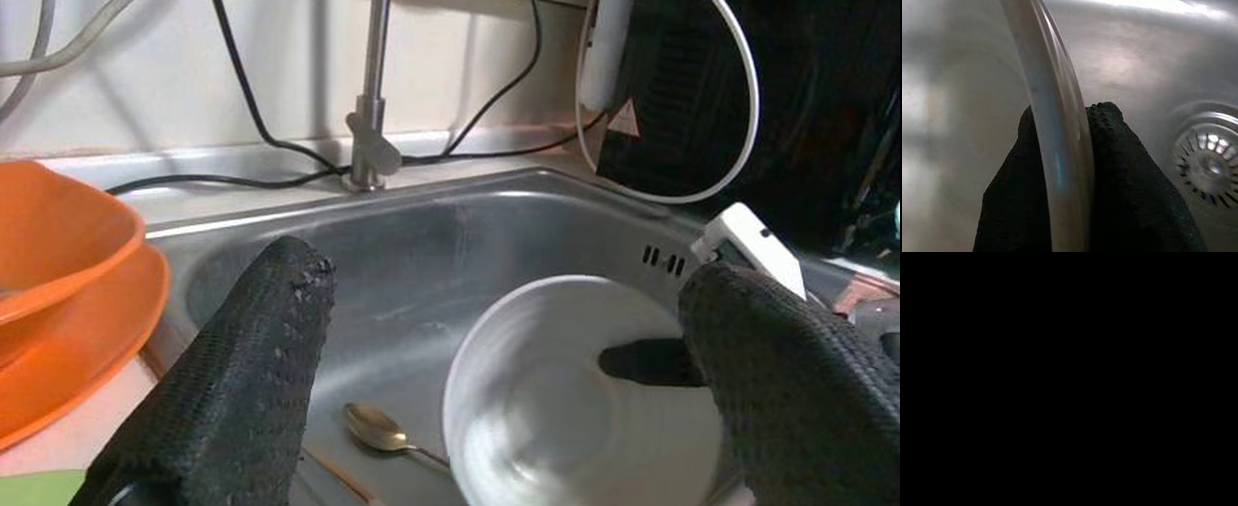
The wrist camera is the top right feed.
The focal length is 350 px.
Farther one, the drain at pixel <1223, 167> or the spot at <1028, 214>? The drain at pixel <1223, 167>.
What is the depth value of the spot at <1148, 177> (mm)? 66 millimeters.
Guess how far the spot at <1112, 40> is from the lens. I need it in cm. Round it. 32 centimeters.
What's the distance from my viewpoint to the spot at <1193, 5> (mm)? 321 millimeters.
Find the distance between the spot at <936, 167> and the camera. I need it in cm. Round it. 14 centimeters.
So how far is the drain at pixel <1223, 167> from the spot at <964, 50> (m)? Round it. 0.25 meters.
